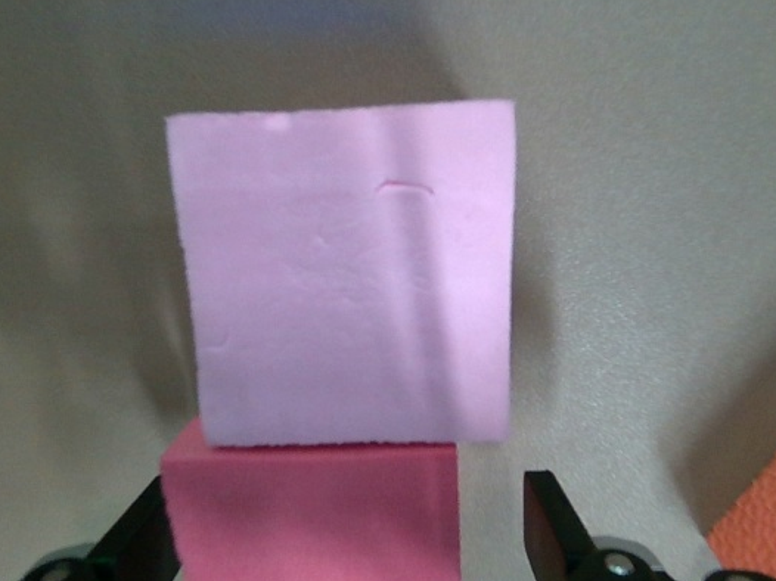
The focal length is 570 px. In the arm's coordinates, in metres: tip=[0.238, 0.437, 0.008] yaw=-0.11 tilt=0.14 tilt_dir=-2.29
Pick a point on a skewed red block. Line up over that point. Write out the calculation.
Skewed red block: at (340, 534)
Spot straight below the gripper: (356, 479)
Error right in the picture ≈ 0.003 m
Error up in the picture ≈ 0.018 m, ignoring height (the point only appears below the landing spot because of the viewpoint)
Picture right, in the arm's axes = (cos(yaw), sin(yaw)) = (cos(-0.11), sin(-0.11)) = (0.994, -0.110)
Picture up, in the arm's axes = (-sin(yaw), cos(yaw)) = (0.110, 0.994)
Move = error right · picture right + error up · picture up = 0.003 · (0.994, -0.110) + 0.018 · (0.110, 0.994) = (0.005, 0.018) m
Goal = tip + move = (0.238, 0.437) + (0.005, 0.018) = (0.243, 0.455) m
Length of the move = √(0.005² + 0.018²) = 0.019 m
Lined up before the move (within 0.02 m)? 0.019 < 0.02, so yes
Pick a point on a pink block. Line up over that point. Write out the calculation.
Pink block: at (347, 233)
Spot straight below the gripper: (356, 479)
Error right in the picture ≈ 0.006 m
Error up in the picture ≈ 0.079 m
Picture right, in the arm's axes = (cos(yaw), sin(yaw)) = (cos(-0.11), sin(-0.11)) = (0.994, -0.110)
Picture up, in the arm's axes = (-sin(yaw), cos(yaw)) = (0.110, 0.994)
Move = error right · picture right + error up · picture up = 0.006 · (0.994, -0.110) + 0.079 · (0.110, 0.994) = (0.015, 0.078) m
Goal = tip + move = (0.238, 0.437) + (0.015, 0.078) = (0.253, 0.515) m
Length of the move = √(0.015² + 0.078²) = 0.079 m
Lined up before the move (within 0.02 m)? 0.079 ≥ 0.02, so no
